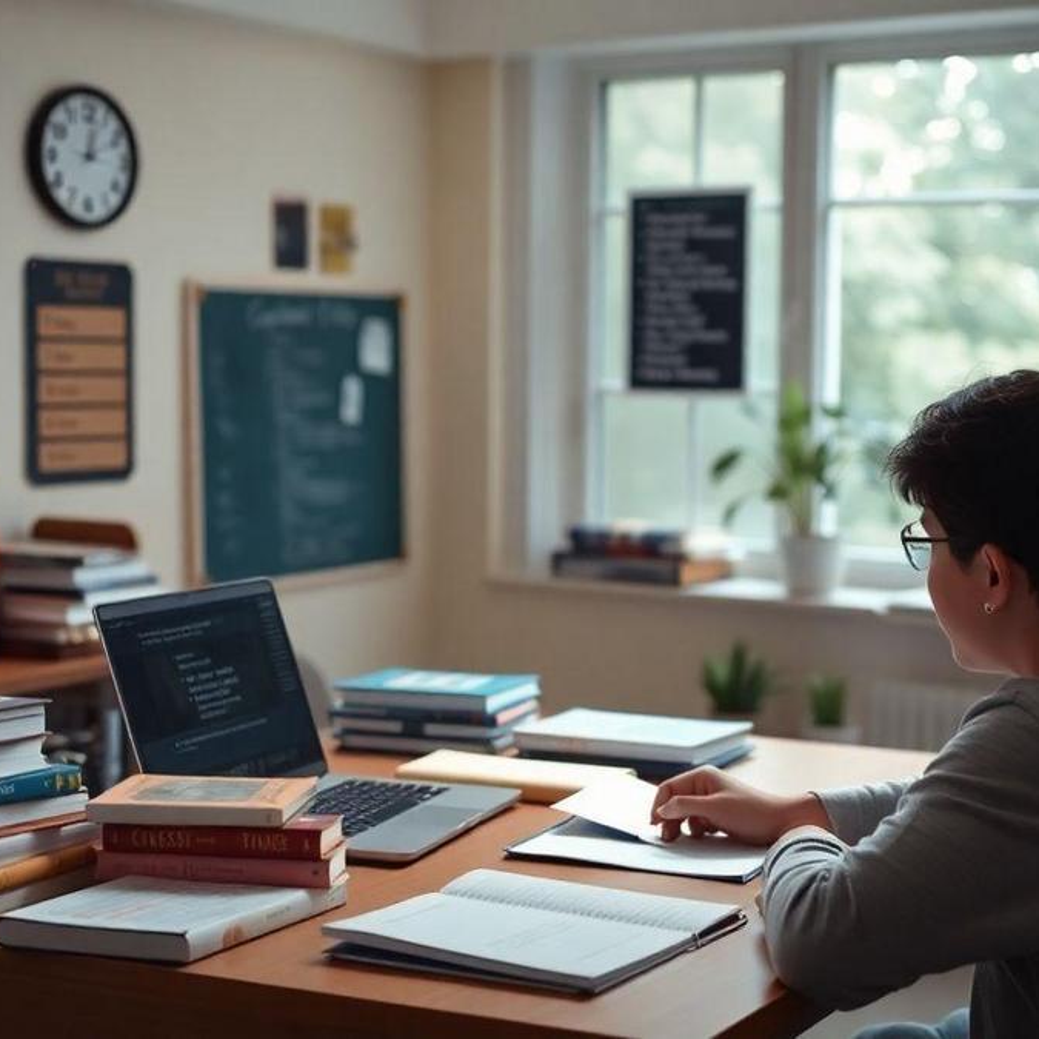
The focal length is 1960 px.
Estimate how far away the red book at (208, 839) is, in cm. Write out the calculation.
Edges: (101, 837), (344, 837)
Real size ≈ 26.1 cm
Apparent size = 344 - 101 = 243 px
Depth = focal length × real size / apparent size = 1960 × 26.1 / 243 = 210.5 cm
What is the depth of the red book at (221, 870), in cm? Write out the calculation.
Edges: (96, 872), (346, 867)
Real size ≈ 26.8 cm
Apparent size = √((346 - 96)² + (872 - 867)²) = 250 px
Depth = focal length × real size / apparent size = 1960 × 26.8 / 250 = 210.1 cm
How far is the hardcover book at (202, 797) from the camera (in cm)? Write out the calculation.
Edges: (91, 799), (308, 803)
Real size ≈ 23.5 cm
Apparent size = √((308 - 91)² + (803 - 799)²) = 217 px
Depth = focal length × real size / apparent size = 1960 × 23.5 / 217 = 212.3 cm
